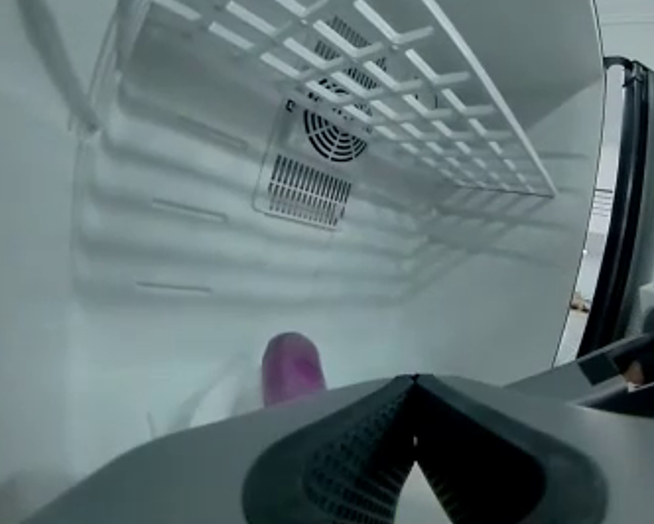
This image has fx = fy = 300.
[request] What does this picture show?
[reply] It shows the inside of a mostly empty white fridge or freezer compartment, seen from behind a dark gripper, with a rounded pink object near the bottom.
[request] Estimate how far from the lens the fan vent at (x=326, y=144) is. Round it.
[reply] 0.26 m
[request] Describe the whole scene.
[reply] A dark two-fingered gripper reaches into a white, ribbed-wall compartment that looks like a fridge or freezer. A white grid rack crosses the upper part, with a vented panel on the wall behind it, and a rounded pink object sits just beyond the gripper. At the right edge, a dark door seal and a bit of the room outside are visible.
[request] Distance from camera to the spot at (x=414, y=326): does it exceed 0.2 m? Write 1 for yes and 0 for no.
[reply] 1
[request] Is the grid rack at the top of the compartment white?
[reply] Yes, the rack is white.
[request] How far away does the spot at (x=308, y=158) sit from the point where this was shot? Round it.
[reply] 0.27 m
